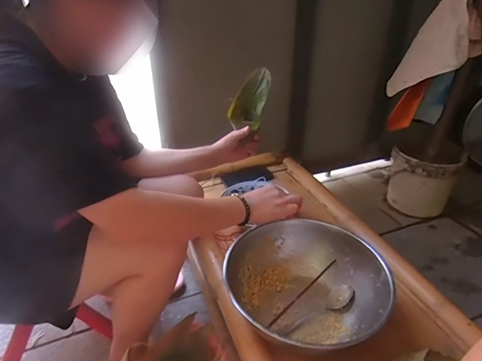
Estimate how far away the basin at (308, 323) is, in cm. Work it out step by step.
Edges: (226, 285), (394, 285)
Real span: about 33.5 cm
Span in pixels = 394 - 226 = 168 px
Focal length: about 350 px
Depth = focal length * real span / span in pixels = 350 * 33.5 / 168 = 69.8 cm
